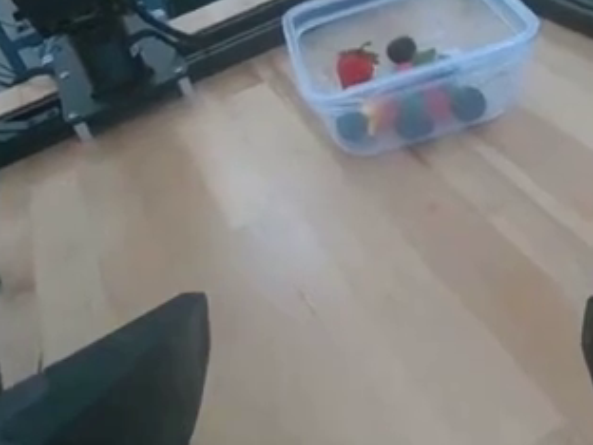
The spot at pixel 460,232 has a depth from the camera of 0.38 m.
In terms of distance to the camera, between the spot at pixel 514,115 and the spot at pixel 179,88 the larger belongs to the spot at pixel 179,88.
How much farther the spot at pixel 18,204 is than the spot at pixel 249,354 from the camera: 0.20 m.
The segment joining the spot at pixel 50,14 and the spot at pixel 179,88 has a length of 0.13 m.
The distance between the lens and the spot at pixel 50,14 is 0.55 m.
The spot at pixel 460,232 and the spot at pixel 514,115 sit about 0.13 m from each other.
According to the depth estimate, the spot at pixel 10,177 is 0.60 m from the camera.
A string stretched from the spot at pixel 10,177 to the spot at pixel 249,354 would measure 0.36 m.
